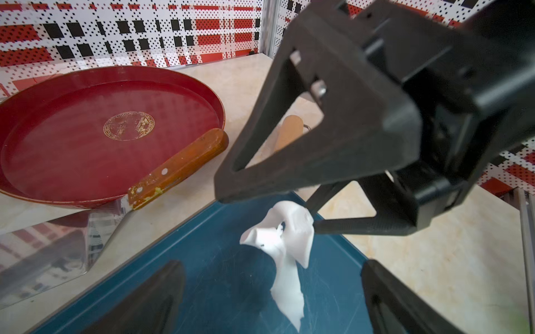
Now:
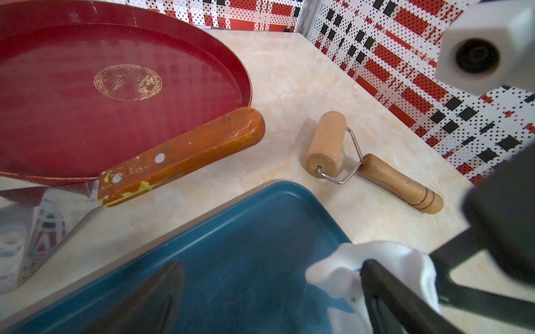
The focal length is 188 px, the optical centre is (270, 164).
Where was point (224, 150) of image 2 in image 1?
[204, 158]
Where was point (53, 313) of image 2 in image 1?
[114, 279]
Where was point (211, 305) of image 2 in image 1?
[214, 262]
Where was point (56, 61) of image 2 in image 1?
[72, 121]
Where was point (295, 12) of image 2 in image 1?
[255, 36]
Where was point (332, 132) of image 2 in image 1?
[290, 132]
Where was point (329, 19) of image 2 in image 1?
[285, 36]
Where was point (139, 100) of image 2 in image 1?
[140, 137]
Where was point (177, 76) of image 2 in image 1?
[165, 113]
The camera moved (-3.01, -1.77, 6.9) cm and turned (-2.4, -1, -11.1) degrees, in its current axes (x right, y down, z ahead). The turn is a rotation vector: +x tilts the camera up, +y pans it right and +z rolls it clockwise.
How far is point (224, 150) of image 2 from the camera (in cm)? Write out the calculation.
In image 1: (204, 158)
Lens distortion: small
Without the rotation = (204, 158) rotated by (2.4, 1, 11.1) degrees = (211, 138)
Parallax in x = 211 − 224 = -13 px
Pixels from centre = 211 − 270 = -59 px
Depth = (focal length × move right − pixels from centre × move ahead) / parallax = (188 × (-3.01) − (-59) × 6.9) / (-13) = (-565.88 − (-407.1)) / (-13) = -158.78 / (-13) = 12.2 cm
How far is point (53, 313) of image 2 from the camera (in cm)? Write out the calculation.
In image 1: (114, 279)
Lens distortion: small, but non-square pixels can throw off triangulation
Depth ≈ 10.7 cm
